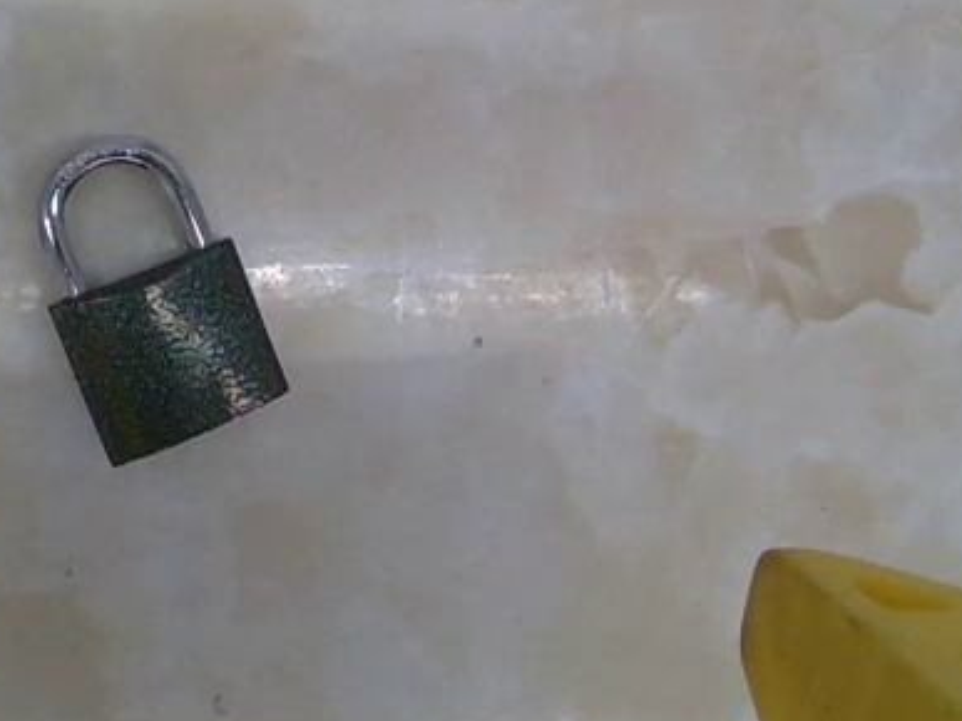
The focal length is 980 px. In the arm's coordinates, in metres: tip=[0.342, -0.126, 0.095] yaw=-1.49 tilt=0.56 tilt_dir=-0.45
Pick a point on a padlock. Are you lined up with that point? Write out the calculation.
Padlock: pixel (165, 351)
Going straight down, the gripper lands at: (212, 443)
Offset right in the image ≈ -0.010 m
Offset up in the image ≈ 0.018 m
Image right, in the arm's axes = (cos(yaw), sin(yaw)) = (cos(-1.49), sin(-1.49)) = (0.081, -0.997)
Image up, in the arm's axes = (-sin(yaw), cos(yaw)) = (0.997, 0.081)
Move = offset right × image right + offset up × image up = -0.010 × (0.081, -0.997) + 0.018 × (0.997, 0.081) = (0.017, 0.011) m
Goal = tip + move = (0.342, -0.126) + (0.017, 0.011) = (0.359, -0.115) m
Length of the move = √(0.017² + 0.011²) = 0.02025 m
Lined up (within 0.02 m)? 0.02025 ≥ 0.02, so no
